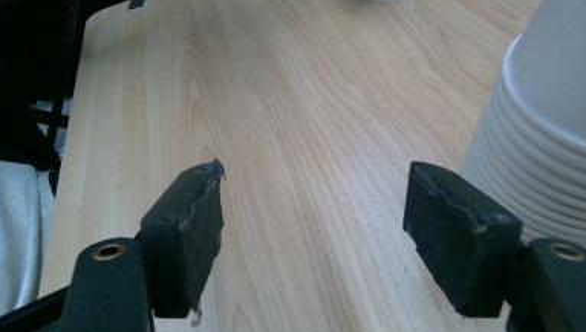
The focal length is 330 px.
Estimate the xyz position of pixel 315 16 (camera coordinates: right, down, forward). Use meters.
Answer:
(0.023, -0.155, 0.343)

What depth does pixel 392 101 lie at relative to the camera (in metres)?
0.255

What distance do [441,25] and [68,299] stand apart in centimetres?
33.3

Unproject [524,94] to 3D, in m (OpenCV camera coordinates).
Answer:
(0.074, -0.023, 0.107)

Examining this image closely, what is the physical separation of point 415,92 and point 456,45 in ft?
0.220

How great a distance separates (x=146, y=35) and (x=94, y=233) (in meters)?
0.253

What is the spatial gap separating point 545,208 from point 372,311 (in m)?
0.093

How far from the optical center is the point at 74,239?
23.3 cm

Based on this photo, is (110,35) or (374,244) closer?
(374,244)

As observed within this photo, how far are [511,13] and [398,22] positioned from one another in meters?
0.094

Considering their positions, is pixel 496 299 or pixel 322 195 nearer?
pixel 496 299

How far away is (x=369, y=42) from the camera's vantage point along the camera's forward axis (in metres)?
0.303

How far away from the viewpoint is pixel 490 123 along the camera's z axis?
0.129 m

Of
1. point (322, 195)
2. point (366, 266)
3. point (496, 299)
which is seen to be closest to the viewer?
point (496, 299)

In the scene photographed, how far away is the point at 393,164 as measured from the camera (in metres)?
0.222

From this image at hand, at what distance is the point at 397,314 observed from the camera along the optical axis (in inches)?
6.63

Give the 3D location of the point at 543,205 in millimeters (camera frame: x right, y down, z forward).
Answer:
(90, 14, 120)

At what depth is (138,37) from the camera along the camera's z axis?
15.14 inches

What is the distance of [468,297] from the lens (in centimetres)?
7.3

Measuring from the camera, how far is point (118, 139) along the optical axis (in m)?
0.287

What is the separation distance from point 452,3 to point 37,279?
417mm

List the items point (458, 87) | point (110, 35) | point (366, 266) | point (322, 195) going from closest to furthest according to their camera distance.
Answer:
point (366, 266) < point (322, 195) < point (458, 87) < point (110, 35)

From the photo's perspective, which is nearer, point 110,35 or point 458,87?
point 458,87
